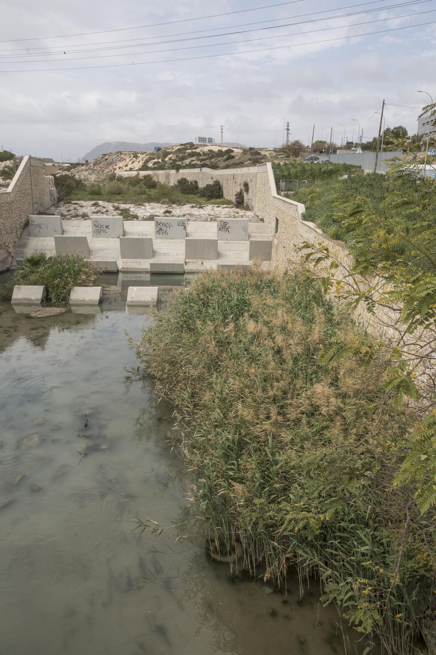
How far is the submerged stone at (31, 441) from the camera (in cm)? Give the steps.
Endpoints: (20, 442), (41, 438)
Real size ≈ 33.8 cm
Size in the image = sqrt((41 - 20)^2 + (442 - 438)^2) = 21 px
Focal length ≈ 450 px
Depth = focal length * real size / size in the image = 450 * 33.8 / 21 = 724.3 cm
